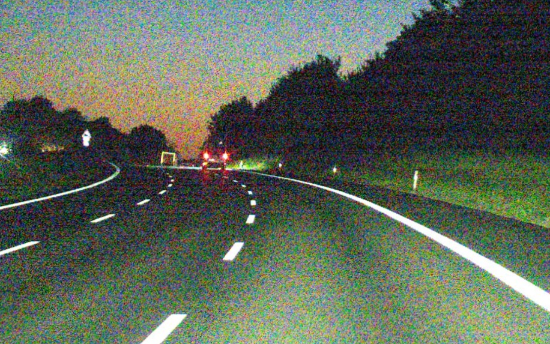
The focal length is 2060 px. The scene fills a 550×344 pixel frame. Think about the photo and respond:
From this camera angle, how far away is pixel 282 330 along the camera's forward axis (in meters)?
18.7

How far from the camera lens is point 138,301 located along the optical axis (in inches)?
878

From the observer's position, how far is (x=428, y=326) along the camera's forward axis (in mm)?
18947

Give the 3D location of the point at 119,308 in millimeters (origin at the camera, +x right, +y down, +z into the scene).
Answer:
(-1602, 1399, 21358)

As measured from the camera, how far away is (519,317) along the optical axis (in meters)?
20.1

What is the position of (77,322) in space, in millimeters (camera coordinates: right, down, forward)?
(-1842, 1394, 19361)

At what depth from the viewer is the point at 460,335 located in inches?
715

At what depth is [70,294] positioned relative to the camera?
23541mm

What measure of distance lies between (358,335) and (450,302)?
14.8 feet

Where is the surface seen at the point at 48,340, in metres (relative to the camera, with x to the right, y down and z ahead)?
(-1.93, 1.43, 17.70)

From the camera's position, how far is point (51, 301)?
22.5 m

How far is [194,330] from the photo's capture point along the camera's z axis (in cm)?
1863

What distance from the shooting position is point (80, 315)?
20264 millimetres

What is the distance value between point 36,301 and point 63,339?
483 cm
